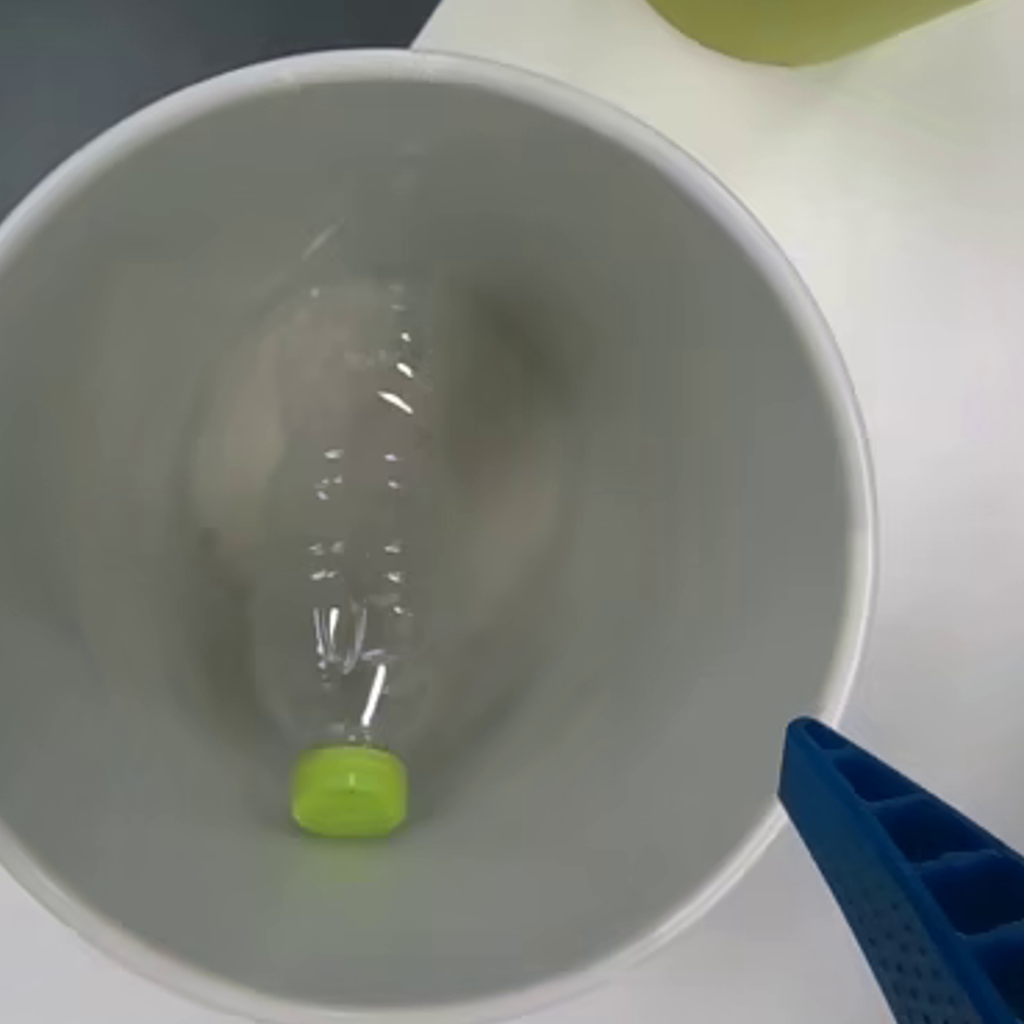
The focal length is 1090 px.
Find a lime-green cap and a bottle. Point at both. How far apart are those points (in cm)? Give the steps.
Lime-green cap: pixel (334, 792), depth: about 28.8 cm
Bottle: pixel (348, 595), depth: about 44.5 cm
Gap across the image: about 3.1 cm
Depth gap = 44.5 - 28.8 = 15.7 cm
Distance = sqrt(gap across the image^2 + depth gap^2) = sqrt(3.1^2 + 15.7^2) = 16.0 cm
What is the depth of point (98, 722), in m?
0.289
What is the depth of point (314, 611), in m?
0.444
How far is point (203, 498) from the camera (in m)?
0.448
